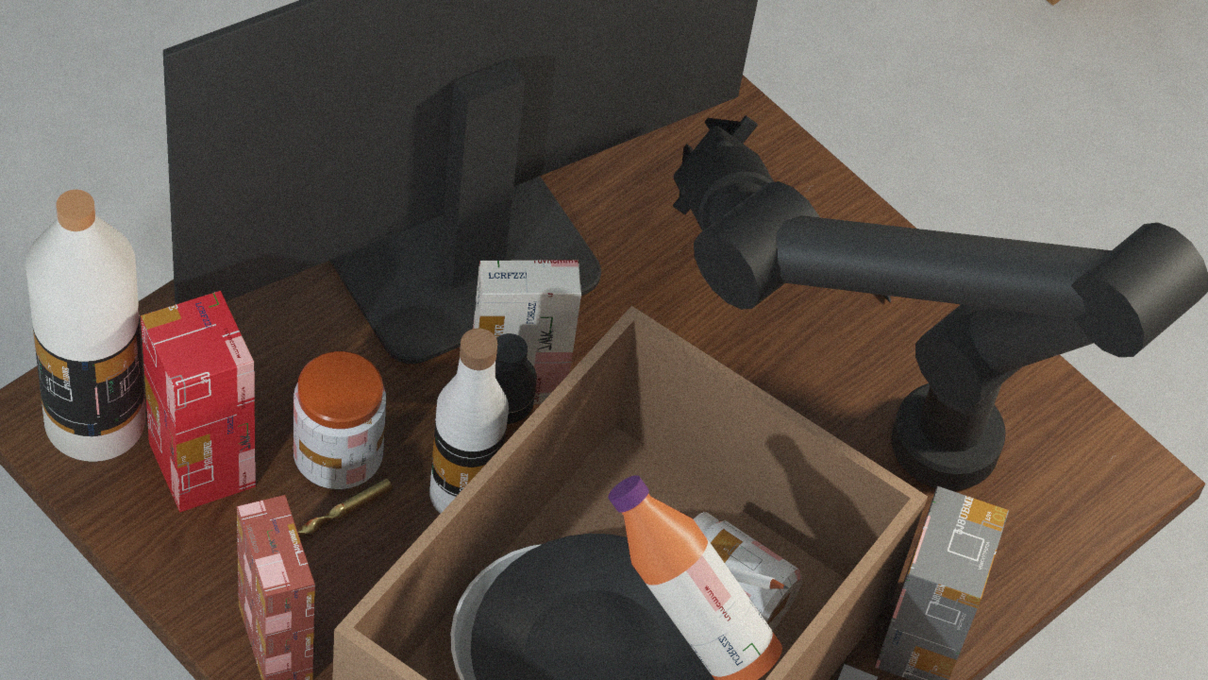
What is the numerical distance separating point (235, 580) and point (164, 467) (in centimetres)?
11.9

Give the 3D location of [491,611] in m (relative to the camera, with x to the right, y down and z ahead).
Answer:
(-0.093, 0.223, 2.404)

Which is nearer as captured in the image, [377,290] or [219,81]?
[219,81]

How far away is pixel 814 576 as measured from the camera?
2.54m

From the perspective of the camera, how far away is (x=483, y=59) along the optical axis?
2.46 meters

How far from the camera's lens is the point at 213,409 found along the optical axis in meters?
2.42

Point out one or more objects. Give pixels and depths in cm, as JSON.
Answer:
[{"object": "monitor", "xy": [418, 140], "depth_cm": 250.6}, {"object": "bottle", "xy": [695, 586], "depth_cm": 230.4}]

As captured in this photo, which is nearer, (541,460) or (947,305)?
(541,460)

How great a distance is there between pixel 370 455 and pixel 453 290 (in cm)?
21.7

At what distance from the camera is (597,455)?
8.507 feet

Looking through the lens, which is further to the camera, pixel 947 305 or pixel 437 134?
pixel 947 305

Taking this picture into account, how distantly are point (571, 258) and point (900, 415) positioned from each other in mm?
340

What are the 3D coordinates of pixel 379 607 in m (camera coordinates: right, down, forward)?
(-0.177, 0.211, 2.314)

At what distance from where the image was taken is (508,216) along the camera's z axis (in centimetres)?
262.6

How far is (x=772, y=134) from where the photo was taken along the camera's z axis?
2.82m

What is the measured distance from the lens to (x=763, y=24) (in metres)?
4.08

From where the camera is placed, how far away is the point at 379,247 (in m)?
2.69

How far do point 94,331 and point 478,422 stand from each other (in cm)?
32.2
